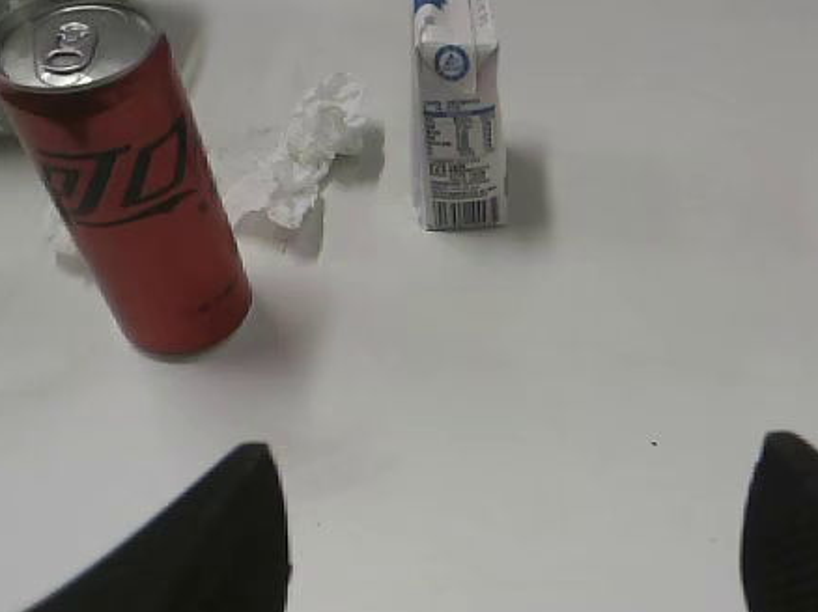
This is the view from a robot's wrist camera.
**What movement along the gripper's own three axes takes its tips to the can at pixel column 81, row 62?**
left: 131 mm; up: 29 mm; forward: 195 mm

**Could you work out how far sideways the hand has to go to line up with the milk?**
left: 22 mm

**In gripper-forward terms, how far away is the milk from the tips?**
289 mm

